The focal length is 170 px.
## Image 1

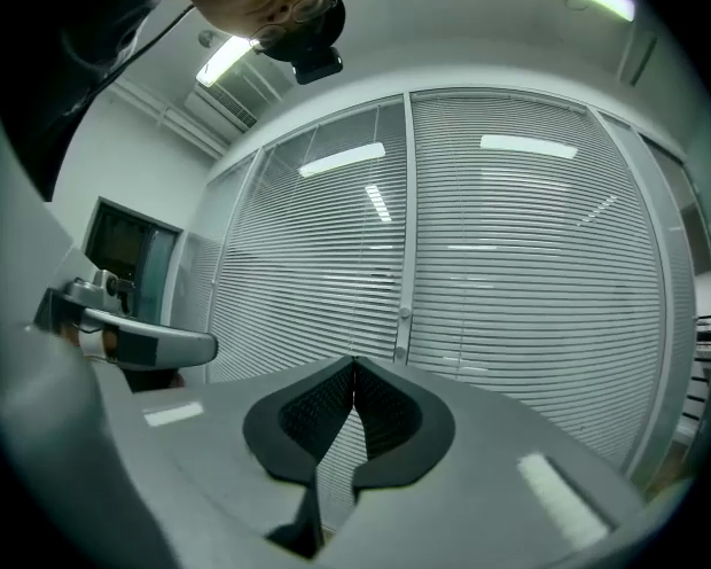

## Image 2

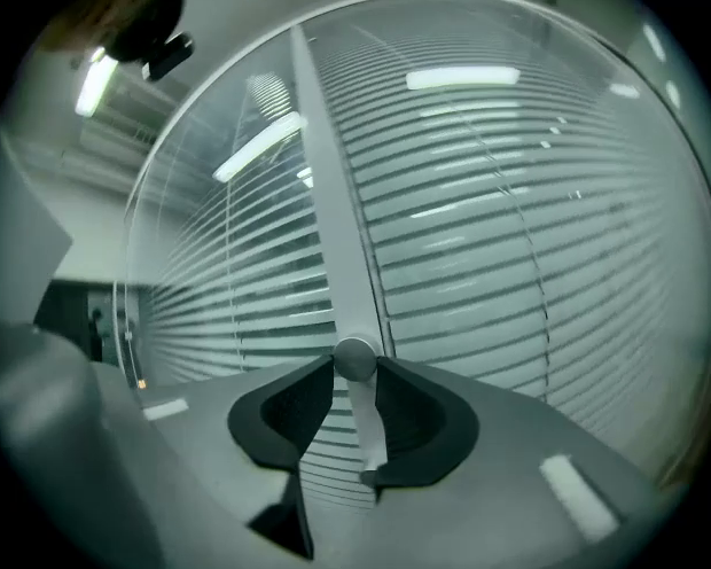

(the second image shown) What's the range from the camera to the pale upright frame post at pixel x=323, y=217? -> In camera coordinates, the pale upright frame post at pixel x=323, y=217 has a depth of 5 inches.
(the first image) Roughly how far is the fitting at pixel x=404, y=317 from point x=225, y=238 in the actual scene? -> Measured point to point, the fitting at pixel x=404, y=317 and point x=225, y=238 are 43 inches apart.
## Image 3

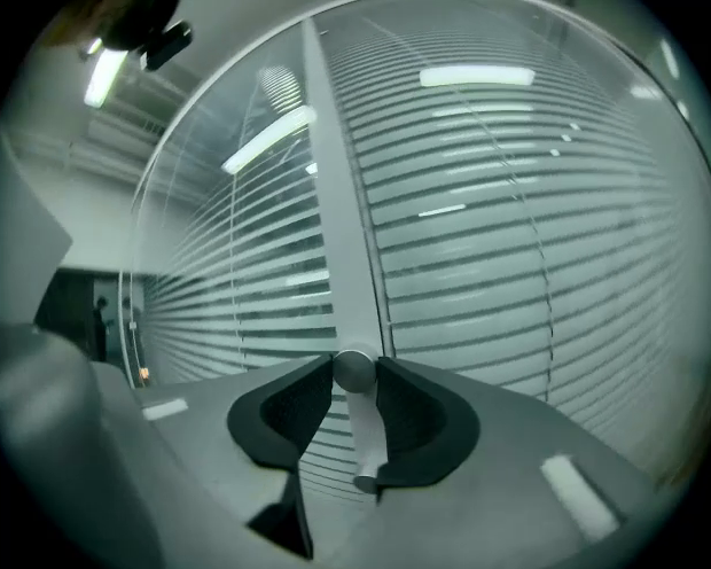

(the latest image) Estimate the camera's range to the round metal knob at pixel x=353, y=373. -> Seen from the camera, the round metal knob at pixel x=353, y=373 lies at a depth of 4 inches.
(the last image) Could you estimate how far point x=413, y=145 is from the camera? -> From where the picture was taken, point x=413, y=145 is about 5 inches away.
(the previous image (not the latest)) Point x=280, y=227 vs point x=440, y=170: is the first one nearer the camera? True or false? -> False.
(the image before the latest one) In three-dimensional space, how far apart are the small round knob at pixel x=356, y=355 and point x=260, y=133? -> The Euclidean distance from the small round knob at pixel x=356, y=355 to point x=260, y=133 measures 14 inches.
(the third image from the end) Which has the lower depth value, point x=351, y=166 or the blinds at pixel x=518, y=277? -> Of point x=351, y=166 and the blinds at pixel x=518, y=277, the one in front from the camera's view is the blinds at pixel x=518, y=277.
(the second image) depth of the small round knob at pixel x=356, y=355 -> The small round knob at pixel x=356, y=355 is at a depth of 4 inches.
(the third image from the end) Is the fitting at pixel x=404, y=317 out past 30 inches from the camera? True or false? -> False.
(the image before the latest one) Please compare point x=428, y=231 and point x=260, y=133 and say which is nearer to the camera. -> In the comparison between point x=428, y=231 and point x=260, y=133, the closer to the camera is point x=428, y=231.
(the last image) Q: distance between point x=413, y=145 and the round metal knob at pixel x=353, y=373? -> The distance from point x=413, y=145 to the round metal knob at pixel x=353, y=373 is 8 inches.
